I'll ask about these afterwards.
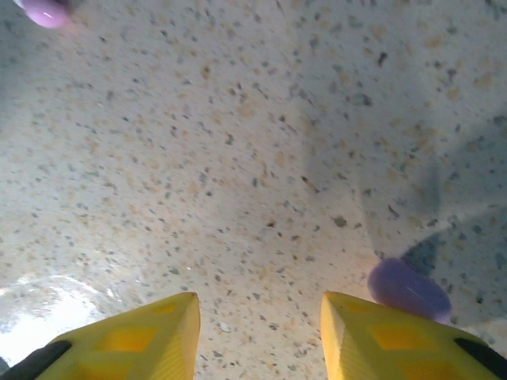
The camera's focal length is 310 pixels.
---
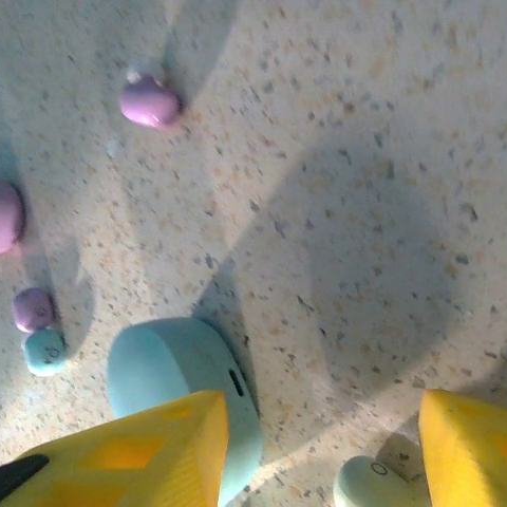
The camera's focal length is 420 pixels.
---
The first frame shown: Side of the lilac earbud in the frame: left.
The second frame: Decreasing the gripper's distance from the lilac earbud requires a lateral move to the left.
